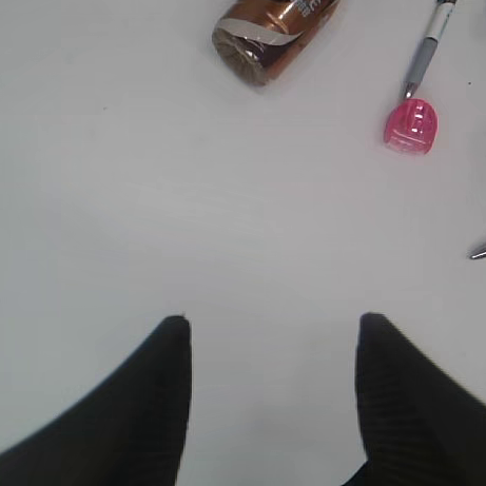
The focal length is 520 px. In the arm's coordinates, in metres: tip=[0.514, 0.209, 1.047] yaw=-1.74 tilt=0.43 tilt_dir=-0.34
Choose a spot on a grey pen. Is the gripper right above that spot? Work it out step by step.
Grey pen: pixel (419, 66)
Spot straight below the gripper: (238, 276)
Gap right in the picture ≈ 0.141 m
Gap up in the picture ≈ 0.167 m
Picture right, in the arm's axes = (cos(yaw), sin(yaw)) = (cos(-1.74), sin(-1.74)) = (-0.168, -0.986)
Picture up, in the arm's axes = (-sin(yaw), cos(yaw)) = (0.986, -0.168)
Move = gap right · picture right + gap up · picture up = 0.141 · (-0.168, -0.986) + 0.167 · (0.986, -0.168) = (0.141, -0.167) m
Target = tip + move = (0.514, 0.209) + (0.141, -0.167) = (0.655, 0.042) m
Length of the move = √(0.141² + (-0.167)²) = 0.219 m
Lined up (within 0.02 m)? 0.219 ≥ 0.02, so no
